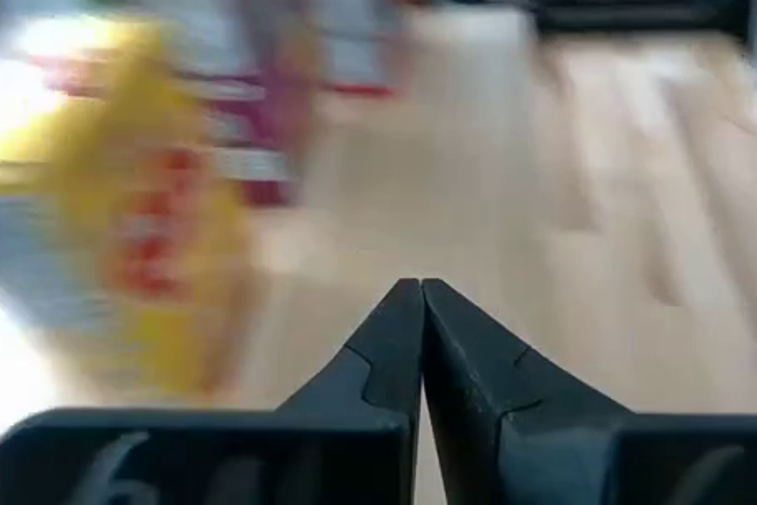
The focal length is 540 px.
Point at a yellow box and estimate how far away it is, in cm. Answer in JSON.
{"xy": [53, 159], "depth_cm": 11.2}
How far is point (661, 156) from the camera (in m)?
0.47
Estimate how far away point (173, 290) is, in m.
0.16
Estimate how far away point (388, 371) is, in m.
0.07
